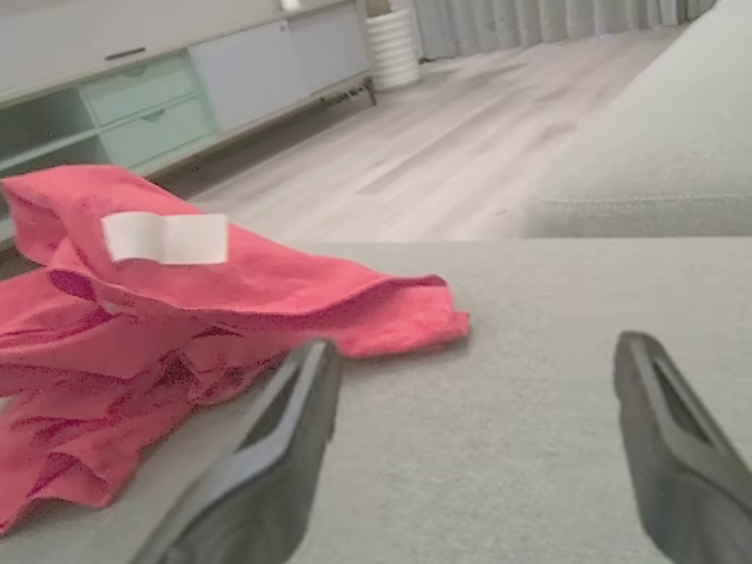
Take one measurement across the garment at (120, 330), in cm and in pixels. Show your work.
Physical size ≈ 14.9 cm
Edges: (45, 171), (168, 432)
Apparent size = sqrt((168 - 45)^2 + (432 - 171)^2) = 289 px
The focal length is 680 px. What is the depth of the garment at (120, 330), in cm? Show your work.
Depth = focal length * physical size / apparent size = 680 * 14.9 / 289 = 35.1 cm
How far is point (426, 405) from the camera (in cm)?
31.4
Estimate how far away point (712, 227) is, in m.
0.582
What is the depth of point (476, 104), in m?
2.818
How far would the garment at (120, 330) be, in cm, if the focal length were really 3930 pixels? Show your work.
Depth = focal length * physical size / apparent size = 3930 * 14.9 / 289 = 202.6 cm
